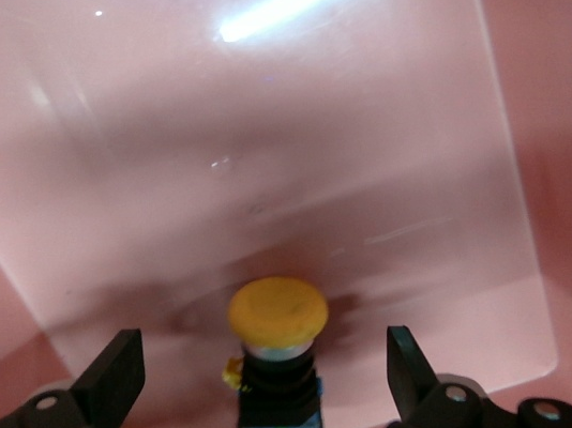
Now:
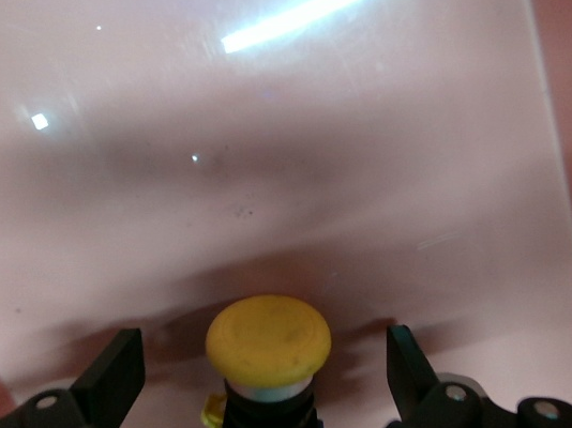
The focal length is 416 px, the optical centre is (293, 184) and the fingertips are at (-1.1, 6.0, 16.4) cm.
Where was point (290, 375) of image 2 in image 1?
[295, 339]
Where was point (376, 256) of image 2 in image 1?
[365, 240]
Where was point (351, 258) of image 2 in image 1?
[345, 241]
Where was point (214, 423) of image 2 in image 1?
[234, 379]
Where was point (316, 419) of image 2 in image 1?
[316, 377]
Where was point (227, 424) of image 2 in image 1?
[245, 379]
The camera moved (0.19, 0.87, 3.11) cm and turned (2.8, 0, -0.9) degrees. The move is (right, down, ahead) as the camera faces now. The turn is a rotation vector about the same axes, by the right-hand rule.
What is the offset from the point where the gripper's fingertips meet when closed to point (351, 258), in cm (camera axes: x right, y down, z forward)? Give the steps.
Match in image 1: (345, 241)
Lens distortion: small
Corrected for the turn = (345, 241) rotated by (-2.8, 0, 0.9) degrees = (344, 263)
Shift in x = 344 − 351 = -7 px, too small to triangulate
Depth by eye ≈ 14.6 cm
Right of the camera = (x − centre x) × depth / focal length = (351 − 293) × 14.6 / 416 = 2.0 cm
Down from the camera = (y − centre y) × depth / focal length = (258 − 184) × 14.6 / 416 = 2.6 cm
From the fingertips = (right, down, depth) − fingertips = (2.0, 2.6, 14.6) − (-1.1, 6.0, 16.4) = (3.1, -3.4, -1.8) cm
Between the fingers? no
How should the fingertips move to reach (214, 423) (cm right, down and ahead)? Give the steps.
Match in image 1: (234, 379)
Lens distortion: small
Corrected for the turn = (234, 379) rotated by (-2.8, 0, 0.9) degrees = (229, 403)
Shift in y = 403 − 423 = -20 px
Pixels from centre = 403 − 184 = 219 px
Depth = (focal length × move down − pixels from centre × move ahead) / shift = (416 × 0.87 − 219 × 3.11) / (-20) = (361.92 − 681.09) / (-20) = -319.17 / (-20) = 16.0 cm
Right of the camera = (x − centre x) × depth / focal length = (214 − 293) × 16.0 / 416 = -3.0 cm
Down from the camera = (y − centre y) × depth / focal length = (423 − 184) × 16.0 / 416 = 9.2 cm
From the fingertips = (right, down, depth) − fingertips = (-3.0, 9.2, 16.0) − (-1.1, 6.0, 16.4) = (-1.9, 3.2, -0.4) cm
Between the fingers? no
